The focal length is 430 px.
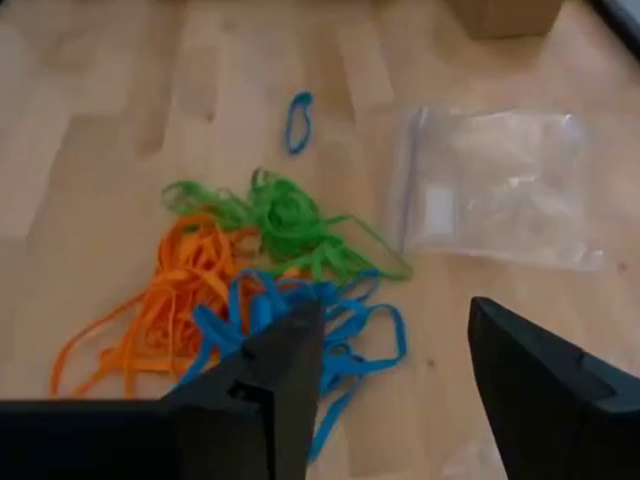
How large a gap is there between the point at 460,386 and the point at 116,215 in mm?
276

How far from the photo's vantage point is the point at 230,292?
0.272m

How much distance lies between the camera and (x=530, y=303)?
0.295 m

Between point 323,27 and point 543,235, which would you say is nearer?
point 543,235

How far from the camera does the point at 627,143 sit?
0.394 metres

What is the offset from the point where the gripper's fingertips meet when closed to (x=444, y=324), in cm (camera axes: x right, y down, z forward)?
(6.5, 3.8, 17.8)

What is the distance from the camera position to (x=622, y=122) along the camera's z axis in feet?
1.352

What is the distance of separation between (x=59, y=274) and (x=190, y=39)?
0.304m

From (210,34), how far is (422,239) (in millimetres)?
349

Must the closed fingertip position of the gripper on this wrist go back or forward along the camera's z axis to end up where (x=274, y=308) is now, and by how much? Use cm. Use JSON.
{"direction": "forward", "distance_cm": 16.4}

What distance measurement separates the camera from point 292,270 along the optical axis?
0.291m

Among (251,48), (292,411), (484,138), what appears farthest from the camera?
(251,48)

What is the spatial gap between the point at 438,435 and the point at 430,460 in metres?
0.015

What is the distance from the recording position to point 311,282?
11.59 inches

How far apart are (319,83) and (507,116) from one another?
0.191 m

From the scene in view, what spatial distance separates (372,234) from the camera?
0.331 metres

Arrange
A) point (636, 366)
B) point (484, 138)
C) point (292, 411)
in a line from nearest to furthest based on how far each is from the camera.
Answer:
point (292, 411) → point (636, 366) → point (484, 138)

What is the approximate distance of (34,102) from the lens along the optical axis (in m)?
0.419

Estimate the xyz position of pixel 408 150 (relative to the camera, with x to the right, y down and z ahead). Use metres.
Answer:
(0.080, -0.081, 0.386)

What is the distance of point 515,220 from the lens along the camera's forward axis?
0.339 meters

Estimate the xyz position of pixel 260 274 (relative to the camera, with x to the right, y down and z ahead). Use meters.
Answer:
(-0.037, 0.022, 0.281)

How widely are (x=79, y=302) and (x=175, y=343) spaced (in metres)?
0.081

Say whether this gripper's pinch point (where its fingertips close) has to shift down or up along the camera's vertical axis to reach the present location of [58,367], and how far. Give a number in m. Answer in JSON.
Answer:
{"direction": "down", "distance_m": 0.057}

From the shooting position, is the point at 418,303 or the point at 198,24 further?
the point at 198,24

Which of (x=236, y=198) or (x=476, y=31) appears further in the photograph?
(x=476, y=31)

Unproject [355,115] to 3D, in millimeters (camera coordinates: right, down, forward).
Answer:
(34, -119, 414)

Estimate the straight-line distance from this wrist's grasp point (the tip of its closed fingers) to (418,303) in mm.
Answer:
196
